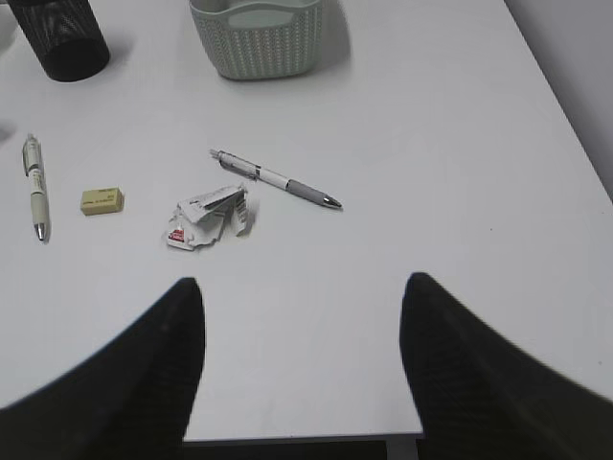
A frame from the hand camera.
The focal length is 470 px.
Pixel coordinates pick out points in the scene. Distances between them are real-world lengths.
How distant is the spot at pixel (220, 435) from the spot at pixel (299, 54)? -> 37.9 cm
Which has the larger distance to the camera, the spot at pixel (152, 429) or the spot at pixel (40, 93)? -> The spot at pixel (40, 93)
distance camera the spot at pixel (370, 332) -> 35.1 cm
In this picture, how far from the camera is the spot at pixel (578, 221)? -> 40.3 cm
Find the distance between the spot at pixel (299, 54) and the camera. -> 51.1 cm
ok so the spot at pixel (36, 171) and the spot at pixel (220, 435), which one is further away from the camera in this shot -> The spot at pixel (36, 171)
